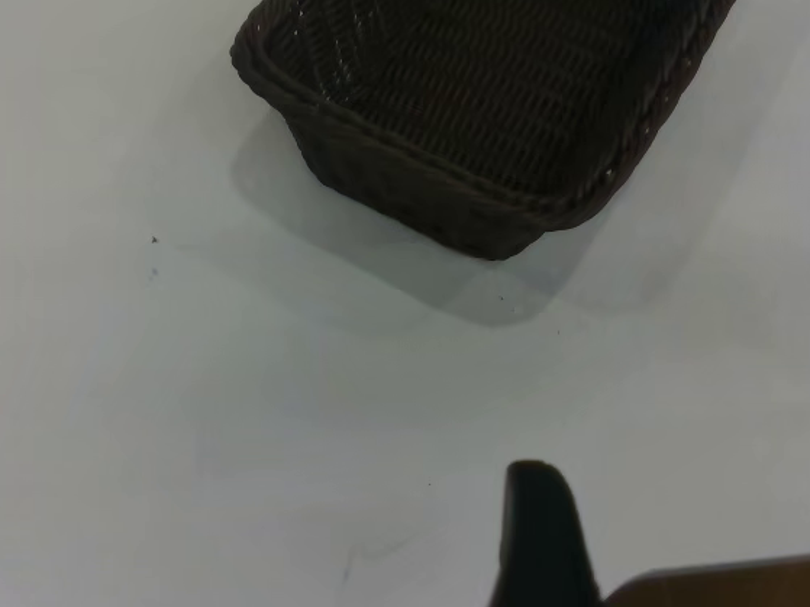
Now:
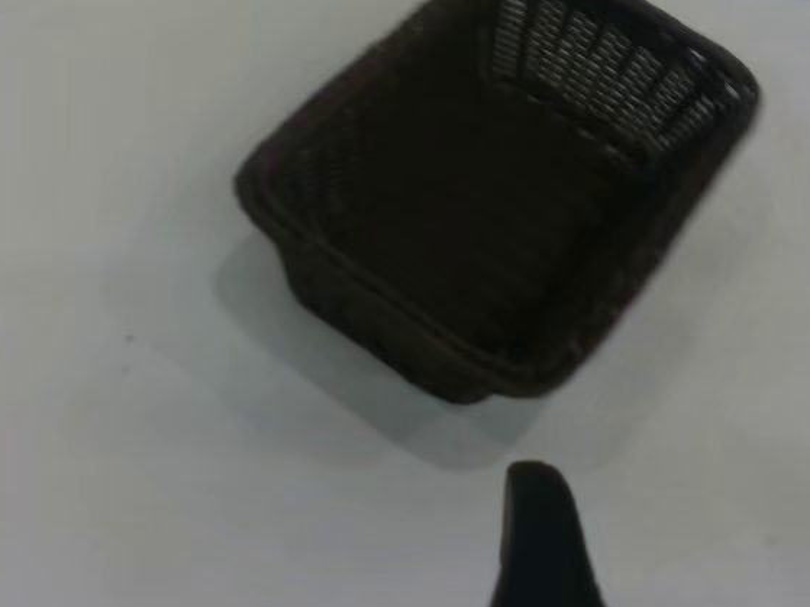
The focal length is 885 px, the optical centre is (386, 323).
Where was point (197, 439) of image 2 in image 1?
[237, 327]
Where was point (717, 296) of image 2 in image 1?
[762, 117]
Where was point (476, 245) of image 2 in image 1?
[497, 96]
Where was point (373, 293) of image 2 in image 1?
[388, 146]
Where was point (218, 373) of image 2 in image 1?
[248, 261]
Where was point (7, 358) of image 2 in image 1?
[40, 271]
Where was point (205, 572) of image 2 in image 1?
[261, 453]
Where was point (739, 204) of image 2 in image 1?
[777, 19]
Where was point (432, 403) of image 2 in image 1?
[469, 265]
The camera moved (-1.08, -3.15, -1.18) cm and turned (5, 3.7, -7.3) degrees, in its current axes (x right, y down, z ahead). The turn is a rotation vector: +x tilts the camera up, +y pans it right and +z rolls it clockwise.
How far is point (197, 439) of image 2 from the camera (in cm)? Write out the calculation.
Match in image 1: (237, 327)
Lens distortion: small
Corrected for the turn = (237, 327) rotated by (-5, -3.7, 7.3) degrees = (173, 382)
Parallax in y = 382 - 439 = -57 px
Pixels from centre = 382 - 323 = 59 px
Depth = (focal length * move down - pixels from centre * move ahead) / parallax = (885 * (-3.15) - 59 * (-1.18)) / (-57) = (-2787.75 - (-69.62)) / (-57) = -2718.13 / (-57) = 47.7 cm
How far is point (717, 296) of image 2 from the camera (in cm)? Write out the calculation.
Match in image 1: (762, 117)
Lens distortion: small
Corrected for the turn = (762, 117) rotated by (-5, -3.7, 7.3) degrees = (709, 245)
Parallax in y = 245 - 296 = -51 px
Pixels from centre = 245 - 323 = -78 px
Depth = (focal length * move down - pixels from centre * move ahead) / parallax = (885 * (-3.15) - (-78) * (-1.18)) / (-51) = (-2787.75 - 92.04) / (-51) = -2879.79 / (-51) = 56.5 cm
